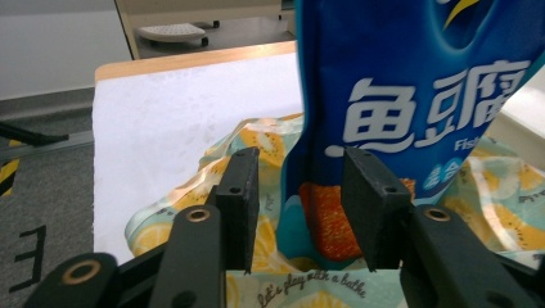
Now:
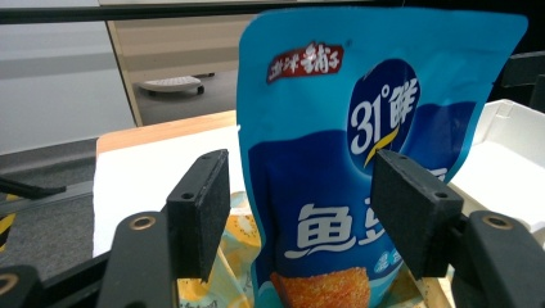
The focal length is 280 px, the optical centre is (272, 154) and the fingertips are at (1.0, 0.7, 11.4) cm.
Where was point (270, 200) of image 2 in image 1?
[318, 69]
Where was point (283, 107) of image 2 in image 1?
out of view
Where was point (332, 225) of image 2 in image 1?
[389, 113]
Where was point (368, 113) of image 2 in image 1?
out of view
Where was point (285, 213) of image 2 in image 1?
[335, 88]
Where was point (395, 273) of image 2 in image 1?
[442, 193]
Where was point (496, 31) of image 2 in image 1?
out of view
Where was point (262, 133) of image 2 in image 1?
out of view
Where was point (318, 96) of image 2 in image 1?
out of view
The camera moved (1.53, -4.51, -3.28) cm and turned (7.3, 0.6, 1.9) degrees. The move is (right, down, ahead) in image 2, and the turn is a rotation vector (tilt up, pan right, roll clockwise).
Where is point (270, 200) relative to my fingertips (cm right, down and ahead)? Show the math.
Same point in image 1: (318, 69)
Lens distortion: small
Corrected for the turn = (318, 69) rotated by (-7.3, -0.6, -1.9) degrees = (311, 105)
Parallax in y = 105 - 200 = -95 px
Pixels from centre = 105 - 154 = -49 px
Depth = (focal length × move down - pixels from centre × move ahead) / parallax = (280 × (-4.51) - (-49) × (-3.28)) / (-95) = (-1262.8 - 160.72) / (-95) = -1423.52 / (-95) = 15.0 cm
Right of the camera = (x - centre x) × depth / focal length = (270 - 272) × 15.0 / 280 = -0.1 cm
Down from the camera = (y - centre y) × depth / focal length = (200 - 154) × 15.0 / 280 = 2.5 cm
Offset = (right, down, depth) - fingertips = (-0.1, 2.5, 15.0) - (1.0, 0.7, 11.4) = (-1.1, 1.8, 3.6) cm
Would the fingertips close on that exact spot? no
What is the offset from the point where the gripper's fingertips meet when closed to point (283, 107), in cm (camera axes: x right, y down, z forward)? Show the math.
Same point in image 1: out of view, so can't triangulate
Depth ≈ 12.0 cm
Right of the camera = (x - centre x) × depth / focal length = (283 - 272) × 12.0 / 280 = 0.5 cm
Down from the camera = (y - centre y) × depth / focal length = (107 - 154) × 12.0 / 280 = -2.0 cm
Offset = (right, down, depth) - fingertips = (0.5, -2.0, 12.0) - (1.0, 0.7, 11.4) = (-0.5, -2.7, 0.6) cm
Would the fingertips close on that exact spot? no
